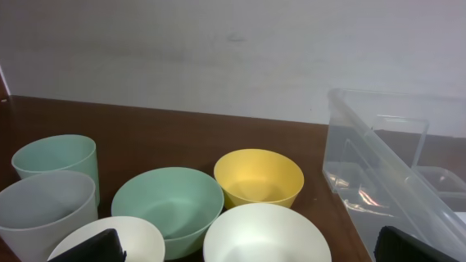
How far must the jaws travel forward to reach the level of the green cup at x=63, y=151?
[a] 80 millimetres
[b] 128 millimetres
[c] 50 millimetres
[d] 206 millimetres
[d] 206 millimetres

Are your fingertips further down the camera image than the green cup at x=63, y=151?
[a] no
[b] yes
[b] yes

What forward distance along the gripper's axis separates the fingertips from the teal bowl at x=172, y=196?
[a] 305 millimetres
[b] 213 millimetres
[b] 213 millimetres

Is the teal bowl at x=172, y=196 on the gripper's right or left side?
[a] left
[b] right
[a] left

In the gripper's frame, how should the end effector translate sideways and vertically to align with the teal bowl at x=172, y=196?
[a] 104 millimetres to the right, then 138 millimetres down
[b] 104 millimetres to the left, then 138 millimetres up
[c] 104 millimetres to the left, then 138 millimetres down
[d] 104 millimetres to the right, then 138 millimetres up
[c] 104 millimetres to the left, then 138 millimetres down

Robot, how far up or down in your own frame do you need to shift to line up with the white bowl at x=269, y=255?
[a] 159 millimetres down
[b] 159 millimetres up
[a] 159 millimetres down

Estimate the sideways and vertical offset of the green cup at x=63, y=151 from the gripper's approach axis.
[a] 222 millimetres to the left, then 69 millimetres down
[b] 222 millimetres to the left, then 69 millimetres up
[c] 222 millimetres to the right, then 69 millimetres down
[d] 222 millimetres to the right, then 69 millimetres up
[a] 222 millimetres to the left, then 69 millimetres down

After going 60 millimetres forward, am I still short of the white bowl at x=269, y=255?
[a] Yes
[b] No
[a] Yes

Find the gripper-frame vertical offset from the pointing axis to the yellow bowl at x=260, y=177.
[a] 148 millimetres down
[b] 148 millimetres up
[a] 148 millimetres down

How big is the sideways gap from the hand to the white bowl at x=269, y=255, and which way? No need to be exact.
19 millimetres to the right

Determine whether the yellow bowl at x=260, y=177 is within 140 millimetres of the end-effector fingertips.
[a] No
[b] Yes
[a] No

